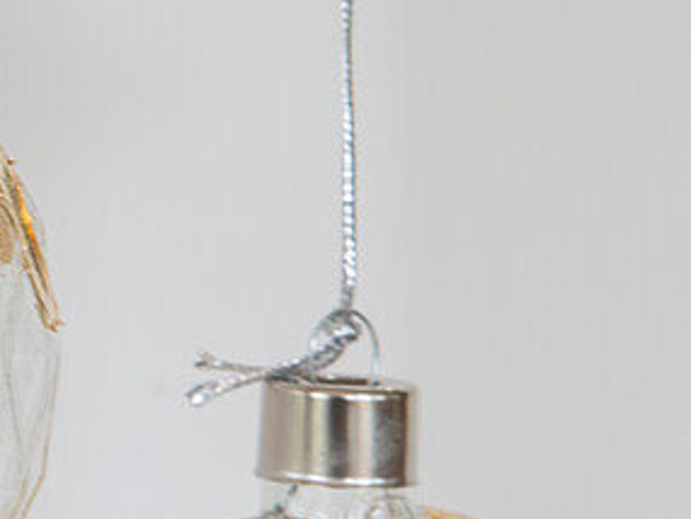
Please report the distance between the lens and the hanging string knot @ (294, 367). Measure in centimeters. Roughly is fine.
41cm or so.
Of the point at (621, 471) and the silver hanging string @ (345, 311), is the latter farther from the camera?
no
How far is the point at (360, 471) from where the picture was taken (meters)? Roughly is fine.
Around 0.40m.
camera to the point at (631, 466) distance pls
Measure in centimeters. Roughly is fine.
It's roughly 54cm from the lens.
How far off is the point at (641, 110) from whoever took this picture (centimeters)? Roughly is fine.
The depth is 53cm.
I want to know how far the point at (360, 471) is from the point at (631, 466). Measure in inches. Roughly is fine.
About 6in, straight-line.
